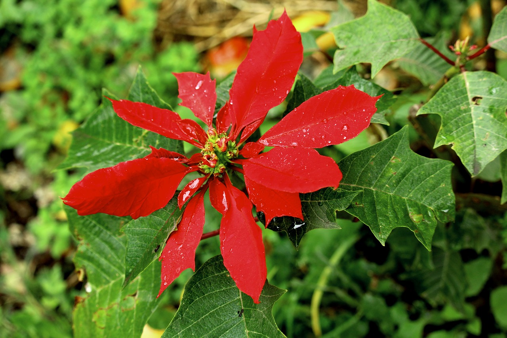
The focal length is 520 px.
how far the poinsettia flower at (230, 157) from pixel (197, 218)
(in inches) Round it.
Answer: 2 in.
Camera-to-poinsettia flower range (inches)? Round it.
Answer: 17 in.
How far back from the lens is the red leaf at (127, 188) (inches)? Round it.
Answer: 15 in.
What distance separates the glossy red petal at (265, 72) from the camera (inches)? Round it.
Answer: 16 in.
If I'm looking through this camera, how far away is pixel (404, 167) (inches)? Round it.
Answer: 17 in.
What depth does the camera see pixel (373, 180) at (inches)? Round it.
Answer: 17 in.
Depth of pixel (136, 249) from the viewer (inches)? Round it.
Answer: 16 in.
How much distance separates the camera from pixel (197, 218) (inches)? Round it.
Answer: 16 in.
